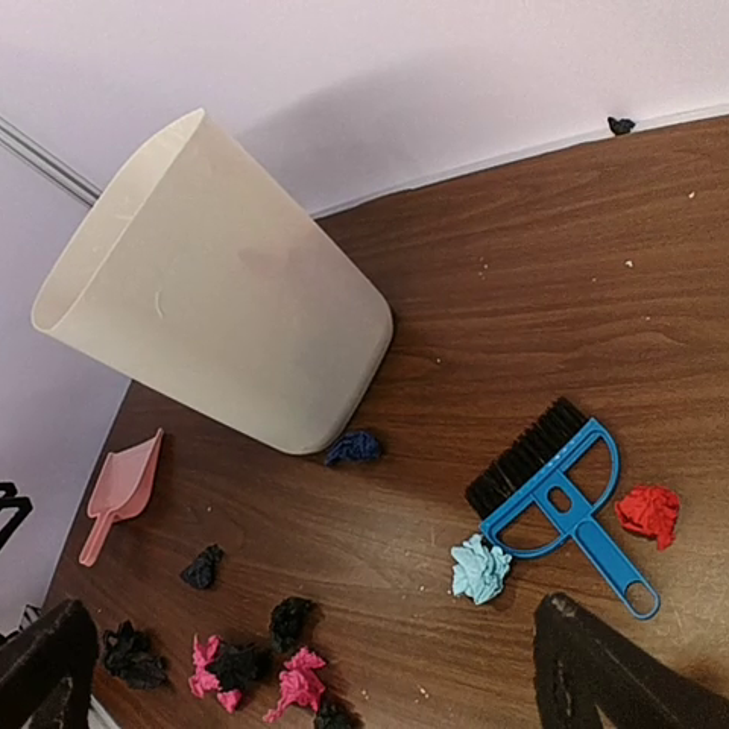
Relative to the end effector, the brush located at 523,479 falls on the right.
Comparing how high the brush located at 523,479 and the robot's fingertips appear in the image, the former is higher.
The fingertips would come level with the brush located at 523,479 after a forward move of 20.2 cm.
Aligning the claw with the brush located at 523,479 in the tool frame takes 14.5 cm to the right and 11.6 cm down.
